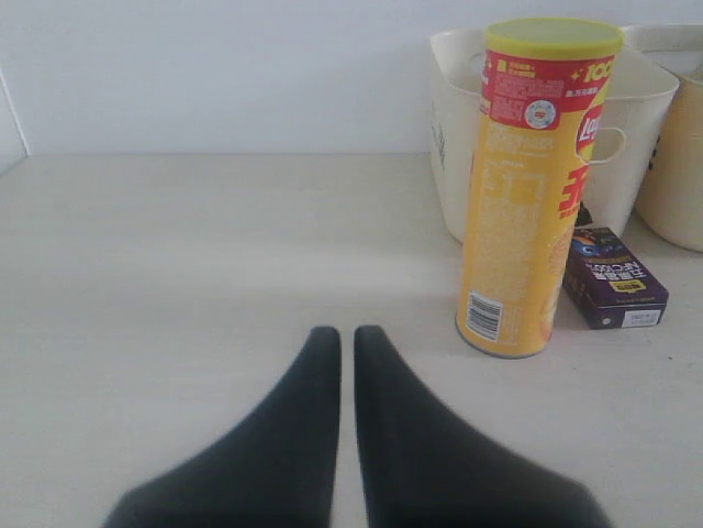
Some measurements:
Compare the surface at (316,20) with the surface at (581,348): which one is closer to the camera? the surface at (581,348)
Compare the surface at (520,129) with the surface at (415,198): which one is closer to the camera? the surface at (520,129)
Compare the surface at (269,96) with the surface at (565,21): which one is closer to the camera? the surface at (565,21)
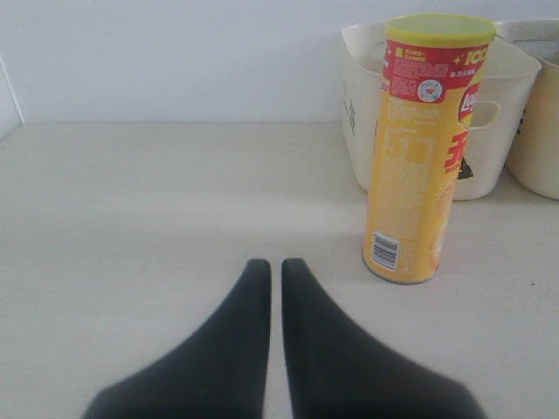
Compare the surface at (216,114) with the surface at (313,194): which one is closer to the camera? the surface at (313,194)
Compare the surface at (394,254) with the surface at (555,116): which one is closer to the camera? the surface at (394,254)
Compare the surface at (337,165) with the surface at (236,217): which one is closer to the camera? the surface at (236,217)
